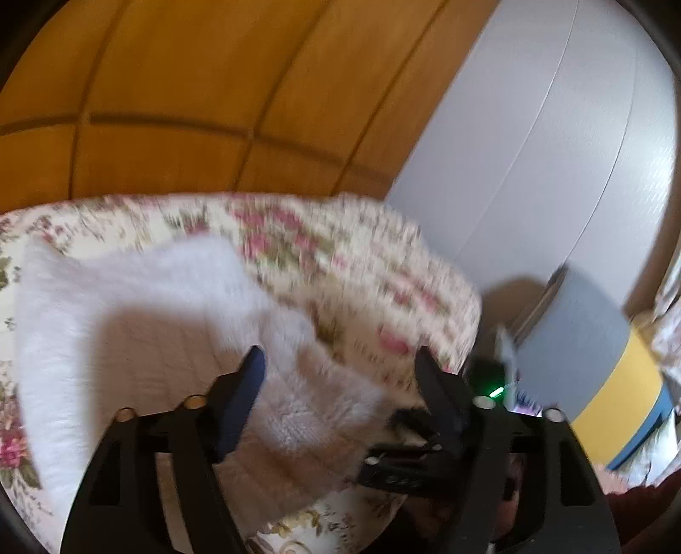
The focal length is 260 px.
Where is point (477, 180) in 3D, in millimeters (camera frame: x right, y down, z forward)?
(547, -424, 890)

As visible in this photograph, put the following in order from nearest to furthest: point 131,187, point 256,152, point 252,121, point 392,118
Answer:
point 131,187
point 252,121
point 256,152
point 392,118

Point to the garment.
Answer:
[149, 320]

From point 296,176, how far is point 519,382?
94.2 centimetres

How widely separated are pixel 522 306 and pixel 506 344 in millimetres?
328

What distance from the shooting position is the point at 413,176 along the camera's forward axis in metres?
1.04

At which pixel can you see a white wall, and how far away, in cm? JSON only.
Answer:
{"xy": [532, 128], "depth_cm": 69.9}

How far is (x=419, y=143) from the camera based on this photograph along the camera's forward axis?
0.98 meters

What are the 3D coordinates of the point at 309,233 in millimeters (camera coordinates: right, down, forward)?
(-65, -107, 527)

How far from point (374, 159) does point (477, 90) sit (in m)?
0.60

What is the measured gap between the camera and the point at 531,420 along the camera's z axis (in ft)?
0.21

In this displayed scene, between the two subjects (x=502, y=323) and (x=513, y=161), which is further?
(x=502, y=323)

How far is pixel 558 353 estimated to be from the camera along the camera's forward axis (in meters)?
0.59

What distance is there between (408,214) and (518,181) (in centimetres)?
50.7

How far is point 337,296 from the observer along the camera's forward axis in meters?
0.39

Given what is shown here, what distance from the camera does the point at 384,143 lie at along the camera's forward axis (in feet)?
2.74

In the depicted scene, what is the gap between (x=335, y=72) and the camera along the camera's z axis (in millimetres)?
489

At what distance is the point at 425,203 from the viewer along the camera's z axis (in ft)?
3.41

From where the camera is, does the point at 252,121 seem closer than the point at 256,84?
No
